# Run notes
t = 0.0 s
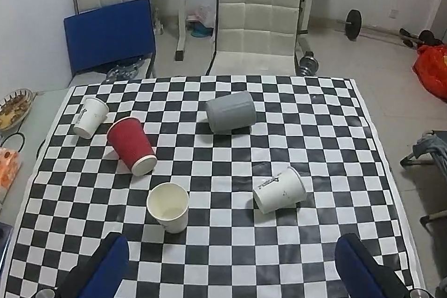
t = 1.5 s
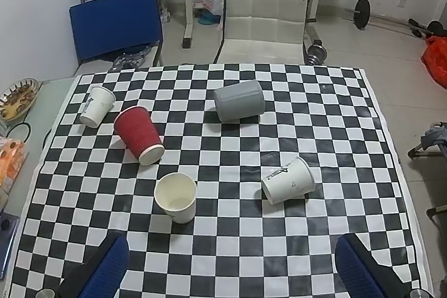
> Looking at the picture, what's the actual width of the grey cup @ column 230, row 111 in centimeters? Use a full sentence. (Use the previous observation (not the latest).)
Width-wise, the grey cup @ column 230, row 111 comes in at 10.9 centimeters.
